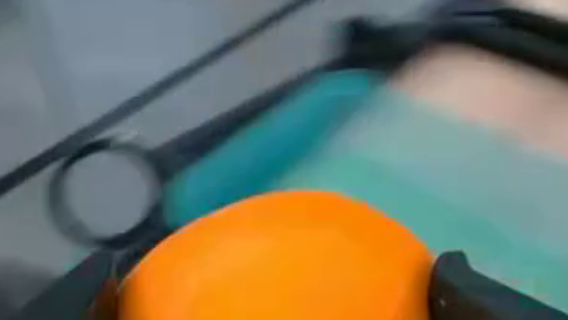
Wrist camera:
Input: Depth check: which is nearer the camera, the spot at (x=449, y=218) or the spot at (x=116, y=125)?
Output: The spot at (x=449, y=218) is nearer the lens.
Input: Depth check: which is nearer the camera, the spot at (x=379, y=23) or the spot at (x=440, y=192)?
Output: The spot at (x=440, y=192) is nearer the lens.
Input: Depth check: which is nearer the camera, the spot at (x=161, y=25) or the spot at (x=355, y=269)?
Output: The spot at (x=355, y=269) is nearer the lens.
